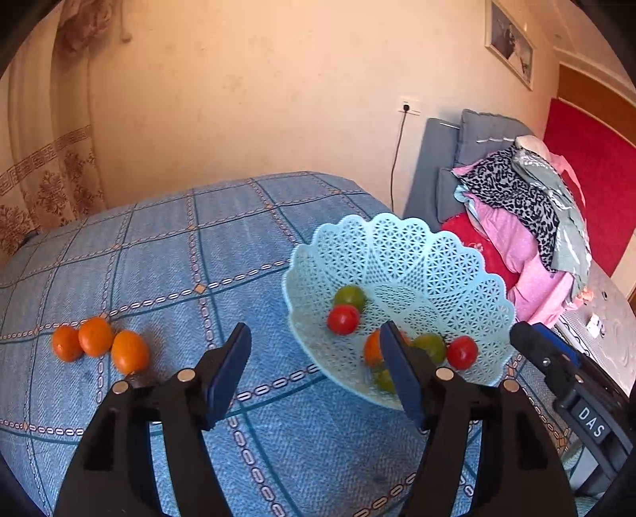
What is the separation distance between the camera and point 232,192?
0.419 metres

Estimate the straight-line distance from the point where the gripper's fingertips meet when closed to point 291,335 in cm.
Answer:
8.8

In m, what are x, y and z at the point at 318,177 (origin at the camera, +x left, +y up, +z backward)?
(-0.007, 0.178, -0.490)

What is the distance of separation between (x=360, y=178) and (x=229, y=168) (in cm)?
70.1

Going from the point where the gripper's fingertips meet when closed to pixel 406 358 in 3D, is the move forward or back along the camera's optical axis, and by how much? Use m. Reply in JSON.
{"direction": "back", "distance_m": 0.048}

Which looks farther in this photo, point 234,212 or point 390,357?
point 234,212

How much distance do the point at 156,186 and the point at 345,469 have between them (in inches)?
43.79

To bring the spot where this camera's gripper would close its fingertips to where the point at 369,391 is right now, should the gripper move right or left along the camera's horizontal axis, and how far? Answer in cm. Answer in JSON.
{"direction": "right", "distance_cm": 3.6}

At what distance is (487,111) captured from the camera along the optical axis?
126.8cm

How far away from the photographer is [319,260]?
240 millimetres

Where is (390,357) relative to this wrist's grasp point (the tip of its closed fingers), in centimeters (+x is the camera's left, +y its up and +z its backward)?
(-3.2, -0.5, 3.6)

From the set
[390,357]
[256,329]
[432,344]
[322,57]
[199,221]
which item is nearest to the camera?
[390,357]

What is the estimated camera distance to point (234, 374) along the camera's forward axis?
0.085 meters

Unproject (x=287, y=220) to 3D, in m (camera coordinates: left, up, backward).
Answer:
(0.039, 0.061, -0.342)

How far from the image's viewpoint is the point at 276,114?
891mm

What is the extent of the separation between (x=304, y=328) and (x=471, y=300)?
7.04 inches

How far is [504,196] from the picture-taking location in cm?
96.8

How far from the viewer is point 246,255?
0.286 meters

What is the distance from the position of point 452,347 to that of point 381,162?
1.286 m

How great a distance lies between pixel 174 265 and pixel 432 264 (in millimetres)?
305

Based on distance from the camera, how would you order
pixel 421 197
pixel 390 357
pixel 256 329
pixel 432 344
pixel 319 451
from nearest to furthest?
pixel 390 357 → pixel 319 451 → pixel 432 344 → pixel 256 329 → pixel 421 197

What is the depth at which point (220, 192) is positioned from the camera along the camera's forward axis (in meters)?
0.416

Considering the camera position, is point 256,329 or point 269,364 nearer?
point 269,364

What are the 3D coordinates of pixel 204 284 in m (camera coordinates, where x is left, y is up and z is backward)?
(0.120, -0.023, -0.247)

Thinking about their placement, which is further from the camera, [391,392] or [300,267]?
[300,267]

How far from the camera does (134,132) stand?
0.666 m

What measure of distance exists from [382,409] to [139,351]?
0.670 ft
